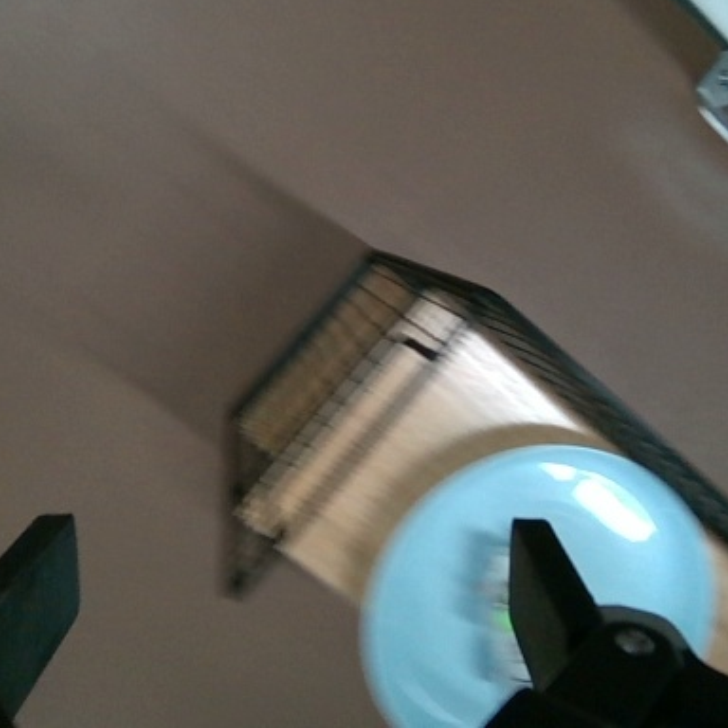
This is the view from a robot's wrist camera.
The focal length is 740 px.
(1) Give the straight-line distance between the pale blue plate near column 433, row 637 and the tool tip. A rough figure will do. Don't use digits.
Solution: Twenty-five centimetres.
